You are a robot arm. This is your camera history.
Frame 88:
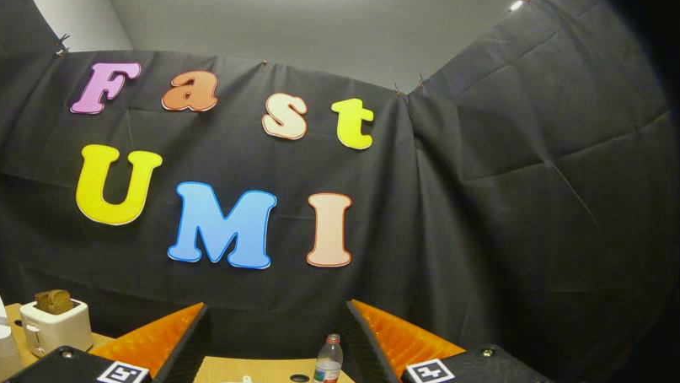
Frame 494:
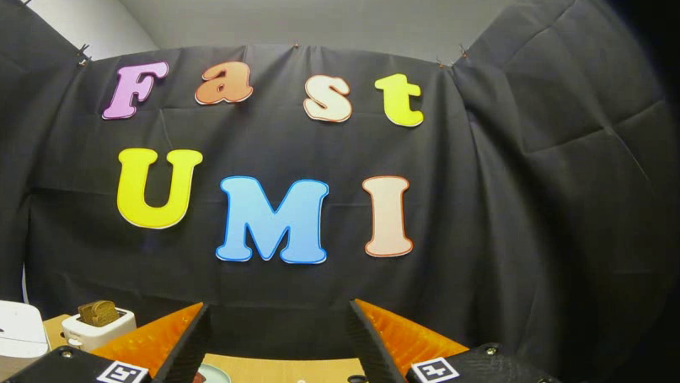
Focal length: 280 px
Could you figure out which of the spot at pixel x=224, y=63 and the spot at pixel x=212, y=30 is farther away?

spot at pixel x=212, y=30

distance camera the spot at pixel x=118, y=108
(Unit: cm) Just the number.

75.8

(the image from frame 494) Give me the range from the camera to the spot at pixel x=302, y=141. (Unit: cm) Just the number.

91.3

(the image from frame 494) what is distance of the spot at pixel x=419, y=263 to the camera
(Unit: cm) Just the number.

88.1

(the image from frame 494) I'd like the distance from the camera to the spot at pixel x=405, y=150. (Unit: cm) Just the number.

97.9

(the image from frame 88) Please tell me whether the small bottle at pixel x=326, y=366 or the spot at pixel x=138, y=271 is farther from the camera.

spot at pixel x=138, y=271

